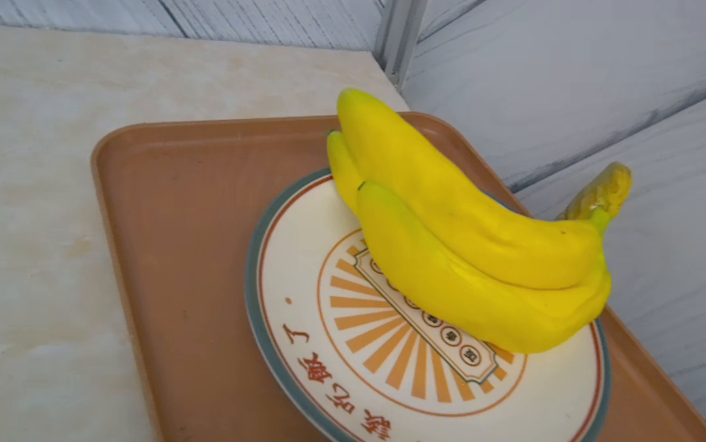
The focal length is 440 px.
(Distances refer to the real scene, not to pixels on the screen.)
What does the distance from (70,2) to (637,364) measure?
1.554 ft

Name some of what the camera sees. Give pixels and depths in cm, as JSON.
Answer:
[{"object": "plate", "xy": [435, 435], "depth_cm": 18.2}, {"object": "brown tray", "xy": [196, 280], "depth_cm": 22.4}]

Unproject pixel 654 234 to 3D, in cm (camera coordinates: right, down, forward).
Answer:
(21.0, 0.9, 29.6)

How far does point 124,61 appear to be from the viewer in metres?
0.348

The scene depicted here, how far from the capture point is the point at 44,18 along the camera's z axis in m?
0.368

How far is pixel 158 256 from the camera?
0.747 feet

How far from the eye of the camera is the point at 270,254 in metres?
0.217

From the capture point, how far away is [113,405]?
0.575ft

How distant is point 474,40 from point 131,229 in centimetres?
33.2

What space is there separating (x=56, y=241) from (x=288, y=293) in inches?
4.66

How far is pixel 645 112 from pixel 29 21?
45.3 centimetres

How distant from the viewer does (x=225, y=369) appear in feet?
0.639

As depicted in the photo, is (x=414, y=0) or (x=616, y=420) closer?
(x=616, y=420)

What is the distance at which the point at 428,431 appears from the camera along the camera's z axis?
7.21 inches

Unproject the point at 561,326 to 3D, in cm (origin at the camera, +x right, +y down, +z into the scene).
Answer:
(10.1, 4.8, 20.3)

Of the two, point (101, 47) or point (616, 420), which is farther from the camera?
point (101, 47)

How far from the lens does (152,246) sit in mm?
231

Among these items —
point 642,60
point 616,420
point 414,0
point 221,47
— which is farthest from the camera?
point 414,0
